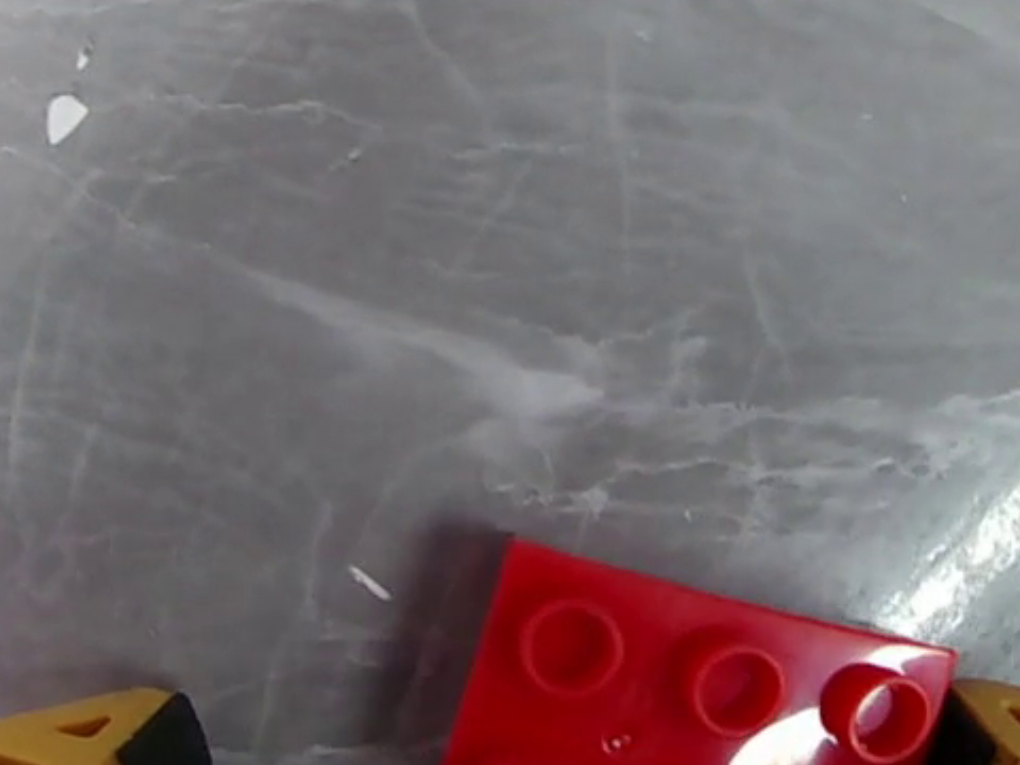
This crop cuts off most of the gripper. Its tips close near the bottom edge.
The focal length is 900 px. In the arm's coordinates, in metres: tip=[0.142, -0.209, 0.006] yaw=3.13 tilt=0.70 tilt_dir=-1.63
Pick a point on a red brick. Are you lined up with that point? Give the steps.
Red brick: at (683, 749)
Spot straight below the gripper: (582, 741)
Offset right in the image ≈ 0.009 m
Offset up in the image ≈ 0.002 m
Image right, in the arm's axes = (cos(yaw), sin(yaw)) = (cos(3.13), sin(3.13)) = (-1.000, 0.012)
Image up, in the arm's axes = (-sin(yaw), cos(yaw)) = (-0.012, -1.000)
Move = offset right * image right + offset up * image up = 0.009 * (-1.000, 0.012) + 0.002 * (-0.012, -1.000) = (-0.009, -0.002) m
Target = tip + move = (0.142, -0.209) + (-0.009, -0.002) = (0.133, -0.211) m
Length of the move = sqrt((-0.009)^2 + (-0.002)^2) = 0.009 m
Lined up (within 0.02 m)? 0.009 < 0.02, so yes
